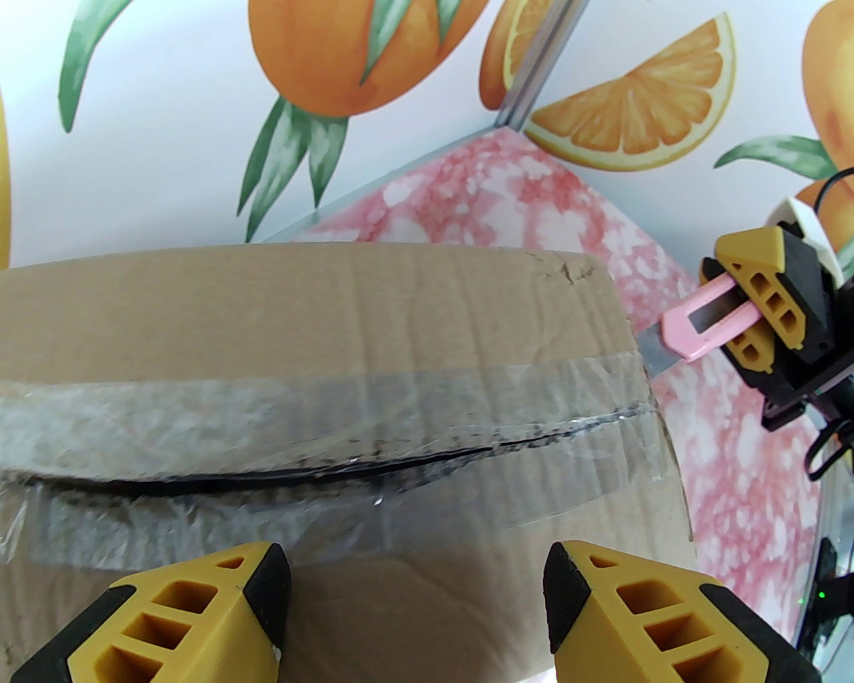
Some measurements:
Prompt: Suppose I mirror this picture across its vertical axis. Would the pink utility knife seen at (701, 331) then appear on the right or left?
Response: left

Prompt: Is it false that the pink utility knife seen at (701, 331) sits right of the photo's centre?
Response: no

